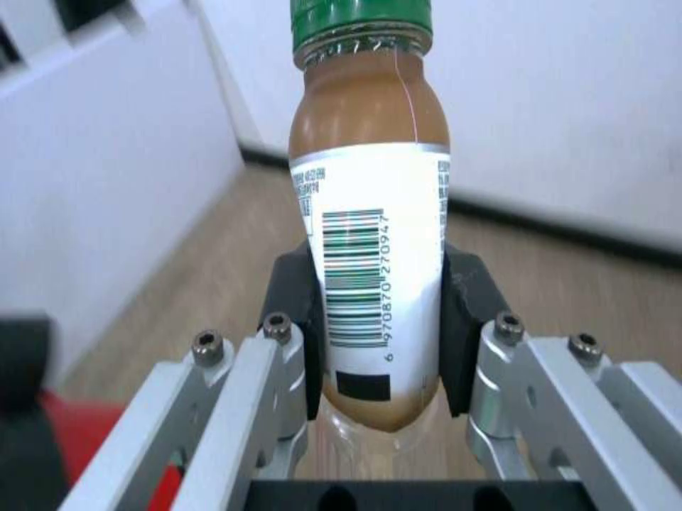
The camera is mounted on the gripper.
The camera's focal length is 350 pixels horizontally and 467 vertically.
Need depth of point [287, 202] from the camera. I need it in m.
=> Roughly 0.992 m from the viewpoint.
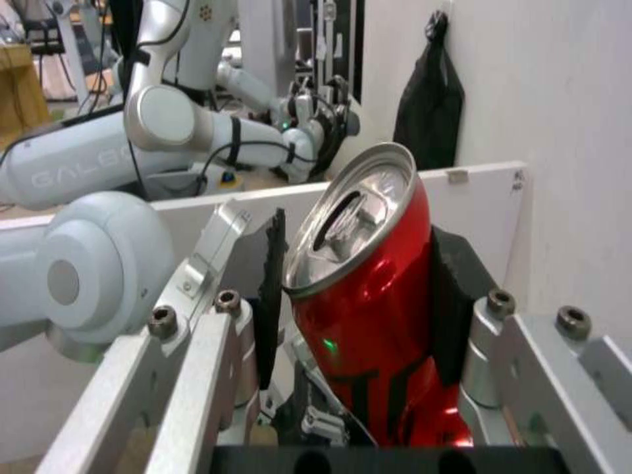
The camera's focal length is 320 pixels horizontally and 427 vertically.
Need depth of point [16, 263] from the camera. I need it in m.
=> Roughly 0.268 m from the viewpoint.
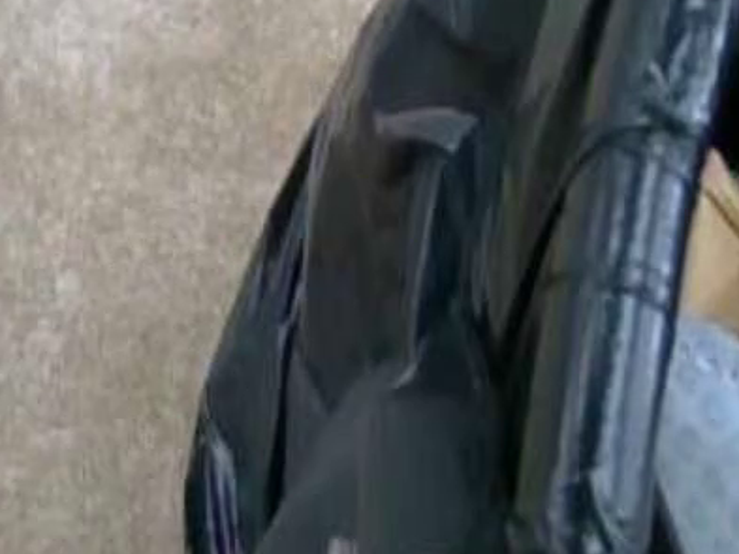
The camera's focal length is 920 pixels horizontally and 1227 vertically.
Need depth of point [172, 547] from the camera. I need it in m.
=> Roughly 0.430 m from the viewpoint.
